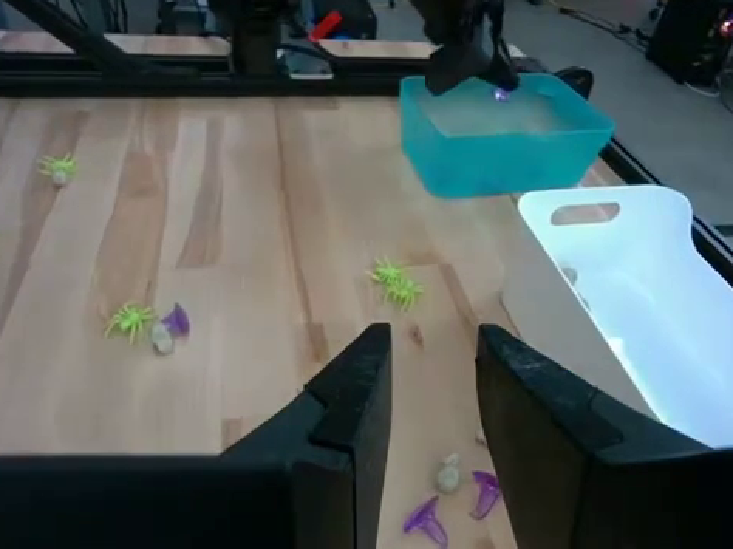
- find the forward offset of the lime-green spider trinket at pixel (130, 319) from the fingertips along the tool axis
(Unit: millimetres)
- 197 mm along the approach axis.
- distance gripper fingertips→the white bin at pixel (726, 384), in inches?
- 12.0 in away.
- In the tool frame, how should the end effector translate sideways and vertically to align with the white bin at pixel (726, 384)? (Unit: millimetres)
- The alignment correction needed for the white bin at pixel (726, 384) in the gripper's own frame is 205 mm right and 130 mm down.
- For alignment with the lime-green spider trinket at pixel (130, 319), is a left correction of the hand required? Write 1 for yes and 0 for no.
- 1
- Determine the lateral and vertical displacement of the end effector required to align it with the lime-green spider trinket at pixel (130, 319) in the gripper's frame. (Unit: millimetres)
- It's 185 mm left and 90 mm down in the gripper's frame.
